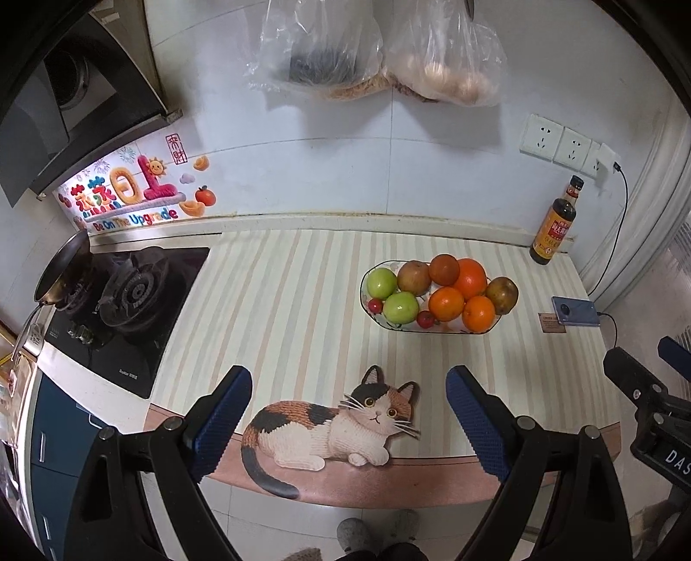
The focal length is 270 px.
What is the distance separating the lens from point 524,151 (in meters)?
0.380

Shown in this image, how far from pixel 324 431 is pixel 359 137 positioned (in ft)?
1.654

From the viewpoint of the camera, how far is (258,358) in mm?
433

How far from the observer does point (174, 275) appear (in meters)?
0.558

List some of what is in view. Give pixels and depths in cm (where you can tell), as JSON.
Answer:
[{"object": "pan", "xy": [63, 270]}, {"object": "gas hob", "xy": [130, 298], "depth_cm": 49.8}, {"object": "oval plate", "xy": [372, 312], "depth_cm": 45.2}]

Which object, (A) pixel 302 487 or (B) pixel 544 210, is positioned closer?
(A) pixel 302 487

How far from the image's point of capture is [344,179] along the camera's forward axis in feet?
1.674

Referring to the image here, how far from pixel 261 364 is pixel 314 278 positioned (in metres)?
0.202

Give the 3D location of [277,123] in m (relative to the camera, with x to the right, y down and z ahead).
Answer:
(-0.131, -0.319, 0.408)

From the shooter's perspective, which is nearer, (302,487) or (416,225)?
(302,487)

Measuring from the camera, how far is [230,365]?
42.5cm

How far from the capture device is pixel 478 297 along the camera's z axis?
0.406 metres

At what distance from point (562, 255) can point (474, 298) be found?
0.422 metres

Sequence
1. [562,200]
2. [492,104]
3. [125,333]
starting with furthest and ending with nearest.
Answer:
[125,333] > [562,200] > [492,104]

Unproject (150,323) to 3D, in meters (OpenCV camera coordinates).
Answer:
(-0.441, 0.067, 0.471)

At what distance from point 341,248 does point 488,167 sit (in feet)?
1.193

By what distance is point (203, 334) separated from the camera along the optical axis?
0.463 metres

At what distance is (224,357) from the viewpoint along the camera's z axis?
0.435 m
